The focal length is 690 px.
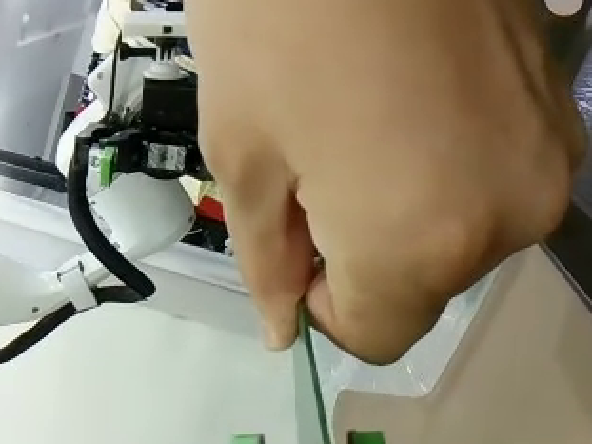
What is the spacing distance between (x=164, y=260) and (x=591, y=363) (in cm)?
173.3

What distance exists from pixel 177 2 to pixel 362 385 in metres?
1.329

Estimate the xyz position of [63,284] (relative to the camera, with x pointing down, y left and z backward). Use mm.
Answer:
(69, 264, -748)

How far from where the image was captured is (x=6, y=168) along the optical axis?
2.031 metres

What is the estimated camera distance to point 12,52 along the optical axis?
4306mm

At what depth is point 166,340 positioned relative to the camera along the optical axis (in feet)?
6.008

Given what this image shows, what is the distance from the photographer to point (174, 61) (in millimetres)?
611

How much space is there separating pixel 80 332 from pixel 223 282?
45.3 centimetres

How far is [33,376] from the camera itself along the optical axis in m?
1.851

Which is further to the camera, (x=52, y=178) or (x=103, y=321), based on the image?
(x=52, y=178)

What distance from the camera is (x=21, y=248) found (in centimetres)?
185.0

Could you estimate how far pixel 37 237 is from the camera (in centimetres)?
193.4

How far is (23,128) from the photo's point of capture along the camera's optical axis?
16.759ft

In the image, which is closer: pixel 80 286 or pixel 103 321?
pixel 80 286

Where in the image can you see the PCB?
[309, 441]

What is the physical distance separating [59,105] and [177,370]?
15.692 ft

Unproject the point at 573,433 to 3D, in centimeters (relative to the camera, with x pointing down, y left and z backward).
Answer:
(13.2, -17.8, -39.8)
